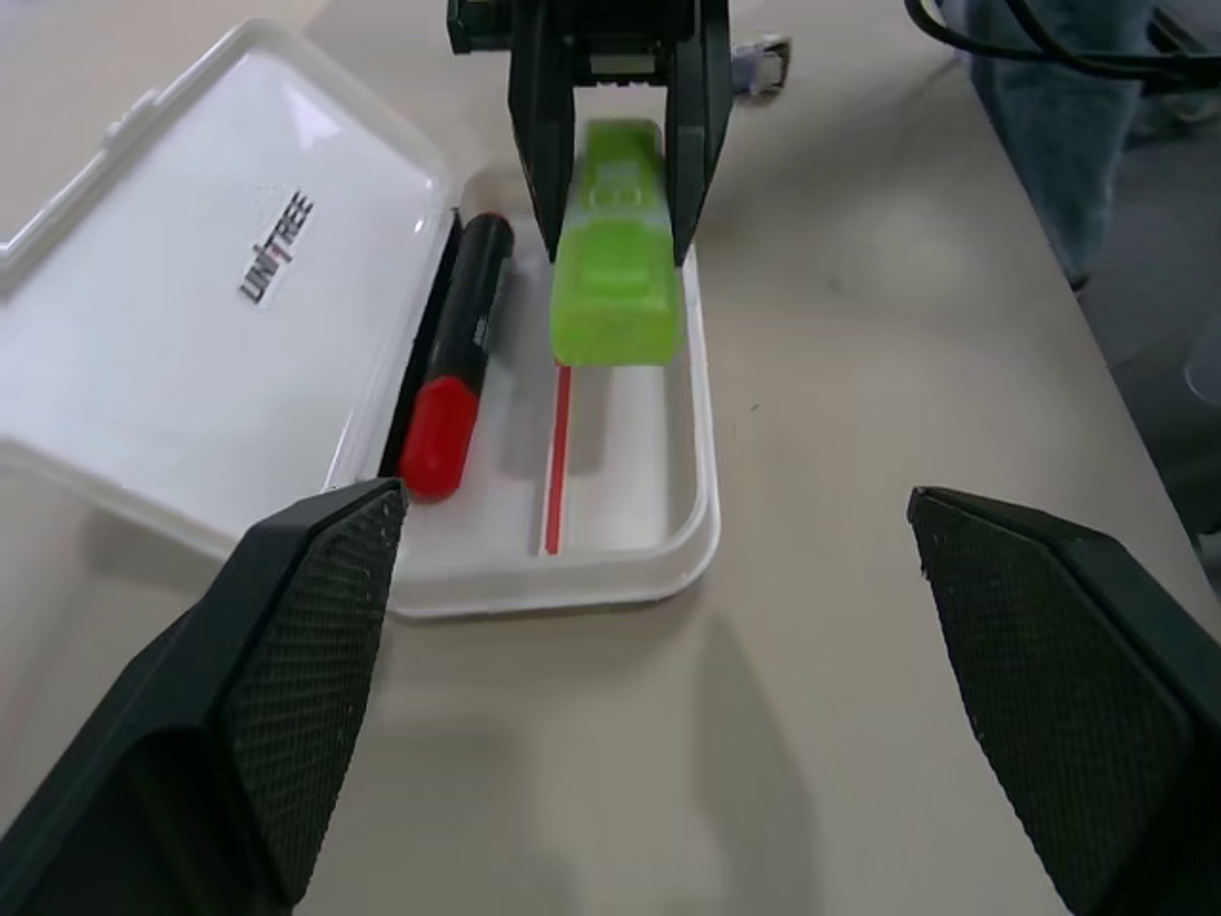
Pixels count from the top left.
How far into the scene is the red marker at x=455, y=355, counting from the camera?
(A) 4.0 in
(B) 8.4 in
B
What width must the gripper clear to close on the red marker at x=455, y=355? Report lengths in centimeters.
1.6 cm
